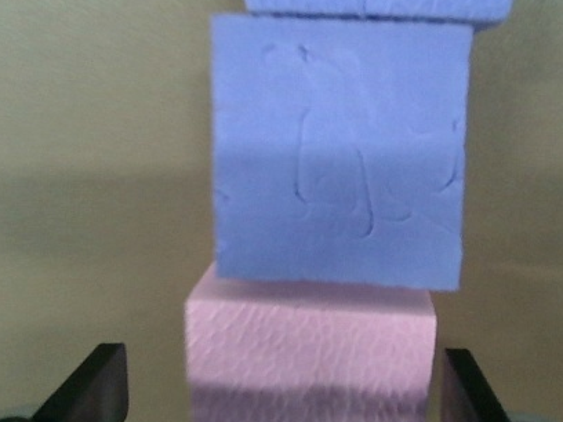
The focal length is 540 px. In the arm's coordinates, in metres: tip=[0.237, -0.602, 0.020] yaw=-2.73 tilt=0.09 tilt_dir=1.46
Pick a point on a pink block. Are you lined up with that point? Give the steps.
Pink block: pixel (309, 393)
Going straight down, the gripper lands at: (285, 374)
Error right in the image ~ 0.010 m
Error up in the image ~ 0.010 m, after correcting for the viewing angle (in raw pixels, the point is below the landing spot)
Image right, in the arm's axes = (cos(yaw), sin(yaw)) = (cos(-2.73), sin(-2.73)) = (-0.916, -0.400)
Image up, in the arm's axes = (-sin(yaw), cos(yaw)) = (0.400, -0.916)
Move = error right * image right + error up * image up = 0.010 * (-0.916, -0.400) + 0.010 * (0.400, -0.916) = (-0.005, -0.013) m
New position = tip + move = (0.237, -0.602) + (-0.005, -0.013) = (0.232, -0.615) m
Length of the move = sqrt((-0.005)**2 + (-0.013)**2) = 0.014 m
Lined up (within 0.02 m)? 0.014 < 0.02, so yes
